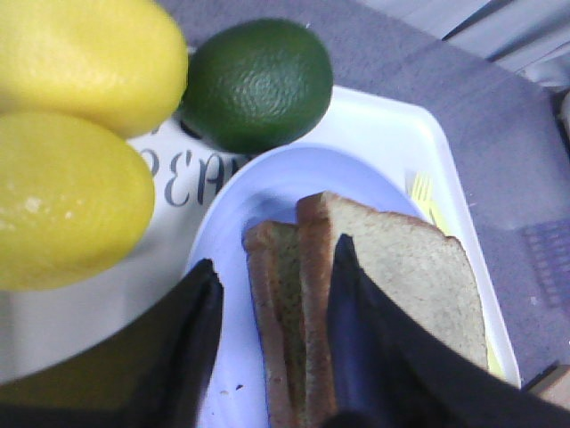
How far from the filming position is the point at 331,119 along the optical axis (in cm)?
33.2

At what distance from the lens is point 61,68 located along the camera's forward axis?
15.0 centimetres

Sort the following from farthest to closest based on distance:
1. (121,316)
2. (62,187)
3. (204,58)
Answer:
1. (204,58)
2. (121,316)
3. (62,187)

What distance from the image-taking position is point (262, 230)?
0.226 m

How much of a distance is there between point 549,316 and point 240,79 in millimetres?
461

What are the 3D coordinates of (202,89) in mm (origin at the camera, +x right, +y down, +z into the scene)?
(-40, -50, 209)

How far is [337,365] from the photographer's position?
0.393 ft

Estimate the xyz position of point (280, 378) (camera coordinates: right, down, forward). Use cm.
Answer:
(-0.3, 8.5, 20.3)

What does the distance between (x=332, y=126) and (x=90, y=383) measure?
11.19 inches

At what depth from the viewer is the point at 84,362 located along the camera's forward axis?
7.1 centimetres

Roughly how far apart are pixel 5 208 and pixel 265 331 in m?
0.126

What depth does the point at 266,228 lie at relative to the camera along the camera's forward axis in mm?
225

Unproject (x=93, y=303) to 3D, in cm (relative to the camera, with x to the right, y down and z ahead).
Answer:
(-8.0, 4.6, 18.4)

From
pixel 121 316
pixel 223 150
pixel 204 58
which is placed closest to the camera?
pixel 121 316

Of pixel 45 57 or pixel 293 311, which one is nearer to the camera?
pixel 45 57

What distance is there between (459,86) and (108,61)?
464 mm

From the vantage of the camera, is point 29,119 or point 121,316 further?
point 121,316

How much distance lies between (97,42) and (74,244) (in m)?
0.072

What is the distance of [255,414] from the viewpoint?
0.213 metres

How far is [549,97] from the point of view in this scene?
30.87 inches

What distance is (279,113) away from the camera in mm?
218

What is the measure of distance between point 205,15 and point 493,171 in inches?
15.31

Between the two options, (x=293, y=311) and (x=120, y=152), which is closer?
(x=120, y=152)
